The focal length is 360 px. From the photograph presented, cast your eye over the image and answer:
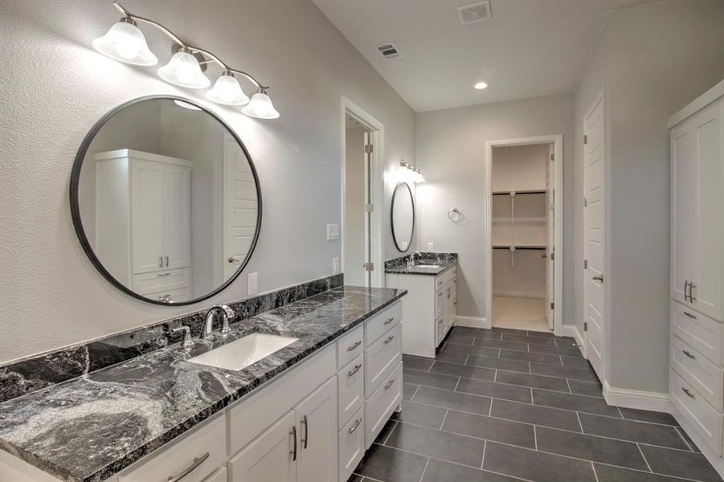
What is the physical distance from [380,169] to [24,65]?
289 centimetres

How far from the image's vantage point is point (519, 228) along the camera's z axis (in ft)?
22.1

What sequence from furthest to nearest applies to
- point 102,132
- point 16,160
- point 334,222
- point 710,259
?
point 334,222 → point 710,259 → point 102,132 → point 16,160

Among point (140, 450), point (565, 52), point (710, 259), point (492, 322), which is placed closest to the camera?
point (140, 450)

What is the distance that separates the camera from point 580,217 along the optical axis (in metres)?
3.87

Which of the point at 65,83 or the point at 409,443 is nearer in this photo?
the point at 65,83

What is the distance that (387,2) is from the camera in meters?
2.55

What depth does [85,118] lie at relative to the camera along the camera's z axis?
1.22 m

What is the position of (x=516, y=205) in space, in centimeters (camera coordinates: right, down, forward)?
(285, -66, 673)

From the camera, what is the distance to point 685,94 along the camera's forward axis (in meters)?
2.50

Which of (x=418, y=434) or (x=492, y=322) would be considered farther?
(x=492, y=322)

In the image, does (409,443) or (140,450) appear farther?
(409,443)

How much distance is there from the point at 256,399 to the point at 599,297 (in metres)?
2.92

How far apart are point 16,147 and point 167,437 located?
0.93 meters

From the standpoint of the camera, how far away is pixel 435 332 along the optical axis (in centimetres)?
374

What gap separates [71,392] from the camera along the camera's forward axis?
1062 millimetres

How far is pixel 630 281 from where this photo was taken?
262 cm

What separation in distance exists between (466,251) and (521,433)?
2739mm

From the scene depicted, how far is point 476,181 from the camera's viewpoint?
4746 millimetres

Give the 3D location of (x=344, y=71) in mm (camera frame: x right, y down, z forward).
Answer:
(-146, -1394, 3004)

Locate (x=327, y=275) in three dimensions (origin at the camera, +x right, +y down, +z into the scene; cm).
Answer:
(-26, 26, 270)

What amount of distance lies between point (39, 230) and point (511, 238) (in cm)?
680

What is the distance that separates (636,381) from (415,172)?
119 inches
